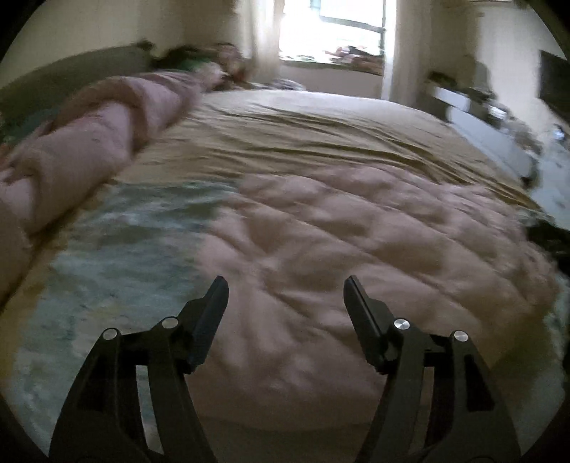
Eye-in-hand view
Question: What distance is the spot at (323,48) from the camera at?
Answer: 2055 millimetres

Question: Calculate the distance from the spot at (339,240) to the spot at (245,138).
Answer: 517 millimetres

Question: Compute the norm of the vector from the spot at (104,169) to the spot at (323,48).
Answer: 2832 millimetres

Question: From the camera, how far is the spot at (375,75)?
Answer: 1941 millimetres

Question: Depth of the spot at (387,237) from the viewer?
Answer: 185 millimetres

